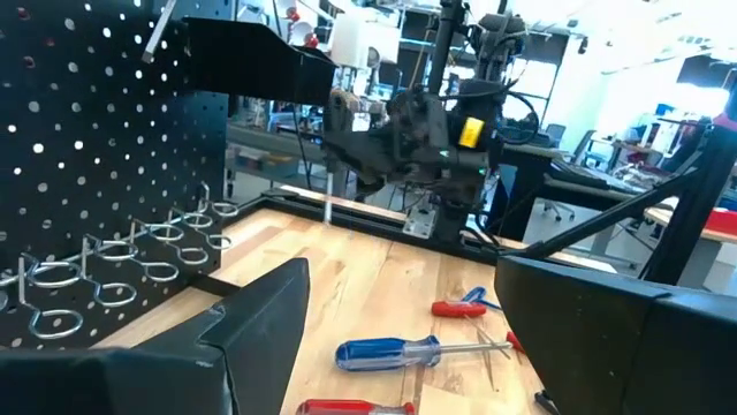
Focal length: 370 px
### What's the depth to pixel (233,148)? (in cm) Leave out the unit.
260.1

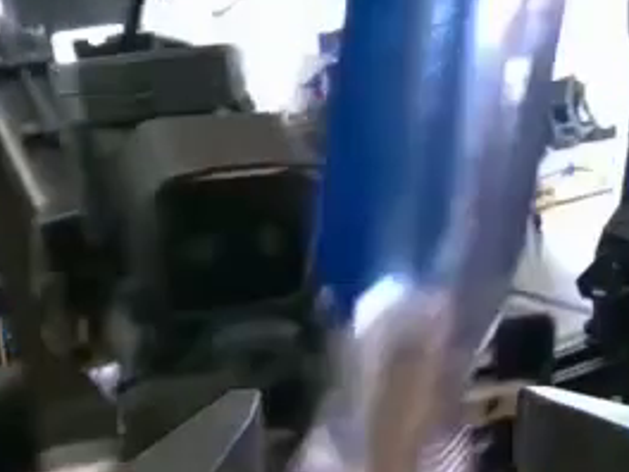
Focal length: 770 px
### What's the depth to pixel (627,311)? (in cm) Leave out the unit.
82.0

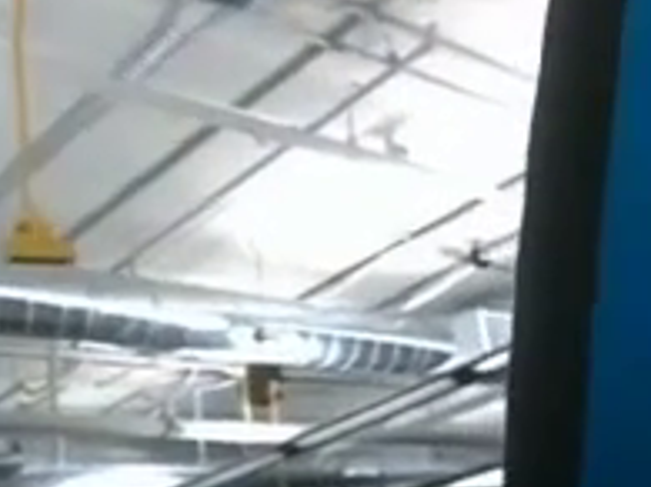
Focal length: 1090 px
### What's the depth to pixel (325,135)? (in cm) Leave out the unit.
408.5

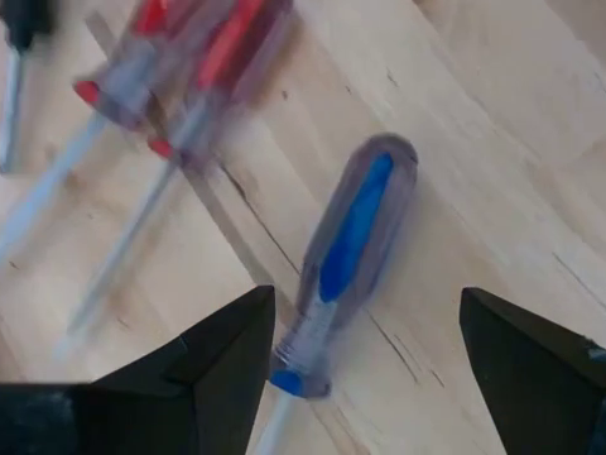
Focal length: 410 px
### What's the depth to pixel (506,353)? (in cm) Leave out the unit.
8.1

